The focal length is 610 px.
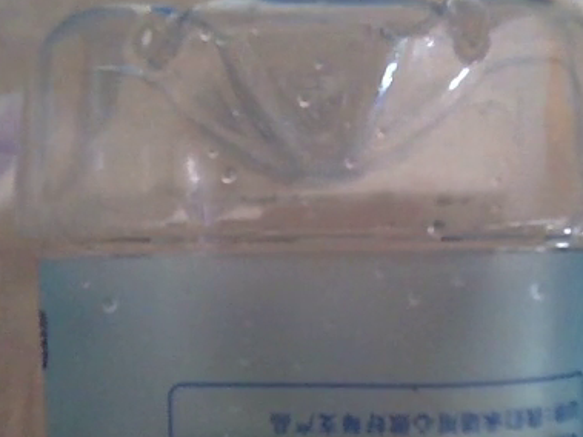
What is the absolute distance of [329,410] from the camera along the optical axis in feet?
0.157

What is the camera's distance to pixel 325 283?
4.9 centimetres

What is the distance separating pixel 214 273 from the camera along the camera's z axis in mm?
50

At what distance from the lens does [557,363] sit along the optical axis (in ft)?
0.164

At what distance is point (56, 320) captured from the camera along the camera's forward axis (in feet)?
0.173

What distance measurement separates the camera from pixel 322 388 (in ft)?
0.158

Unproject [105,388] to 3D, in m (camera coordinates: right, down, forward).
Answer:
(-0.016, 0.014, 0.050)

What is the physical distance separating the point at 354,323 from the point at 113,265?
0.068 feet

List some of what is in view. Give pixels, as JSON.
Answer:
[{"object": "clear plastic bottle", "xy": [319, 233]}]

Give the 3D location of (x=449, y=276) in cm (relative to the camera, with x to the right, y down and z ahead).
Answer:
(1.3, 0.5, 4.9)

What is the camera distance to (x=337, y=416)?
0.156ft

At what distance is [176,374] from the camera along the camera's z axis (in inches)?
1.95

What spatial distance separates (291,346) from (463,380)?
14 millimetres
